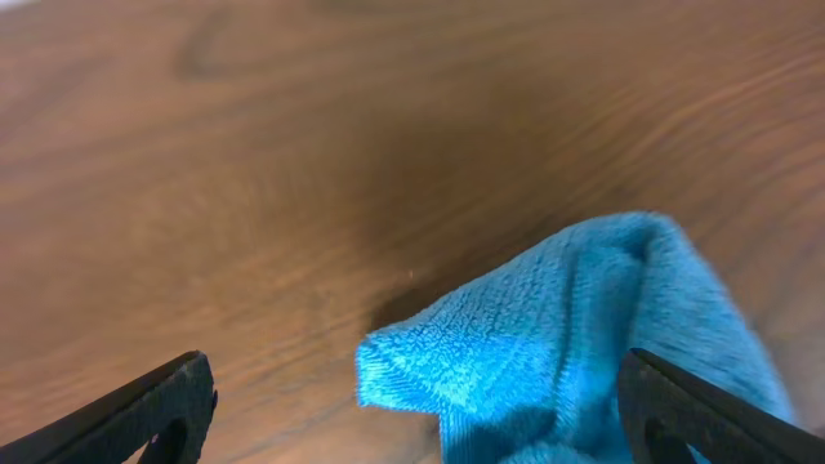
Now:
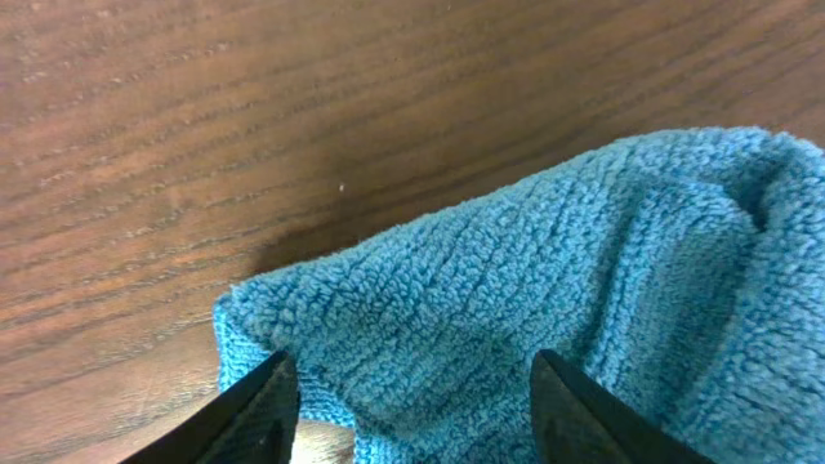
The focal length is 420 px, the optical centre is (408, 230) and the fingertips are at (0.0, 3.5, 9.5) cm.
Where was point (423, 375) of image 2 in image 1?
[477, 373]
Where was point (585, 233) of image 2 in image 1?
[552, 282]
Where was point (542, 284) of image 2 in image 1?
[532, 311]
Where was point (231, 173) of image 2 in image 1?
[350, 274]
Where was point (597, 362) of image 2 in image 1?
[573, 355]
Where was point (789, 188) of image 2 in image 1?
[656, 244]
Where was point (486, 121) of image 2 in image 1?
[487, 227]
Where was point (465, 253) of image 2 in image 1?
[487, 302]
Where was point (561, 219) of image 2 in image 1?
[536, 276]
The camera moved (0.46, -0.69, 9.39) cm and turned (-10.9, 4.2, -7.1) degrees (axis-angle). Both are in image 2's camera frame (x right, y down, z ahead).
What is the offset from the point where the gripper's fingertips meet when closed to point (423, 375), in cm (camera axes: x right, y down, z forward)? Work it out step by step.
Same point in image 1: (477, 373)
Lens distortion: small
With the camera's turn undone = (477, 373) rotated by (10.9, -4.2, 7.1) degrees = (431, 293)
Parallax in y = 293 - 375 = -82 px
Pixels from centre = 293 - 230 = 63 px
Depth = (focal length · move down - pixels from centre · move ahead) / parallax = (420 · (-0.69) - 63 · 9.39) / (-82) = (-289.8 - 591.57) / (-82) = -881.37 / (-82) = 10.7 cm
Right of the camera = (x - centre x) · depth / focal length = (423 - 408) · 10.7 / 420 = 0.4 cm
Down from the camera = (y - centre y) · depth / focal length = (375 - 230) · 10.7 / 420 = 3.7 cm
From the fingertips = (right, down, depth) - fingertips = (0.4, 3.7, 10.7) - (0.0, 3.5, 9.5) = (0.4, 0.2, 1.2) cm
Would closing now pinch that exact spot? maybe
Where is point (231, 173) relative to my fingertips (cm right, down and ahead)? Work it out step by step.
Same point in image 1: (350, 274)
Lens distortion: small
With the camera's turn undone = (350, 274) rotated by (10.9, -4.2, 7.1) degrees = (318, 185)
Parallax in x = 318 - 231 = 87 px
Pixels from centre = 318 - 408 = -90 px
Depth = (focal length · move right - pixels from centre · move ahead) / parallax = (420 · 0.46 - (-90) · 9.39) / 87 = (193.2 - (-845.1)) / 87 = 1038.3 / 87 = 11.9 cm
Right of the camera = (x - centre x) · depth / focal length = (231 - 408) · 11.9 / 420 = -5.0 cm
Down from the camera = (y - centre y) · depth / focal length = (173 - 230) · 11.9 / 420 = -1.6 cm
From the fingertips = (right, down, depth) - fingertips = (-5.0, -1.6, 11.9) - (0.0, 3.5, 9.5) = (-5.0, -5.1, 2.4) cm
Would closing now pinch that exact spot? no
